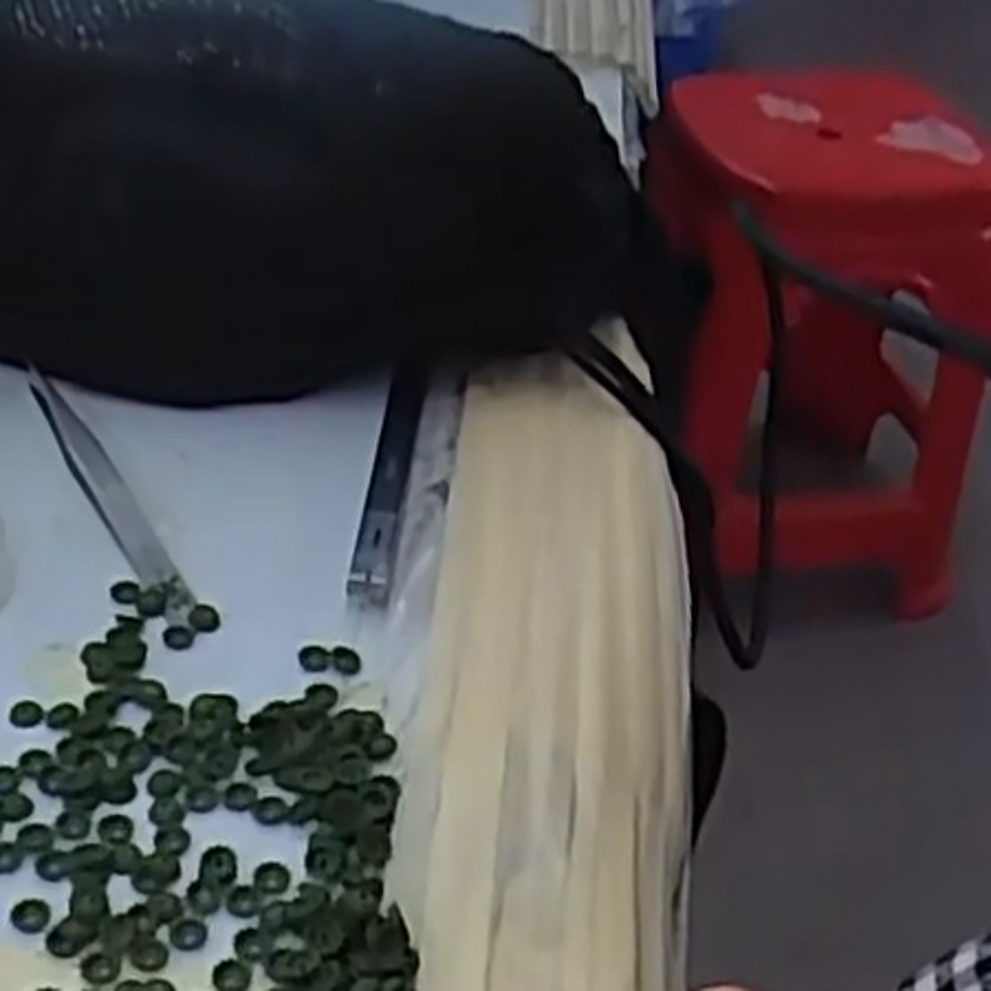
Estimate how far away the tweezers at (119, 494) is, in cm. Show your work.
Edge pixels: (31, 368), (184, 616)
True size across the view ~ 8.4 cm
Size in the image = sqrt((184 - 31)**2 + (616 - 368)**2) = 291 px
Focal length ~ 1510 px
Depth = focal length * true size / size in the image = 1510 * 8.4 / 291 = 43.6 cm
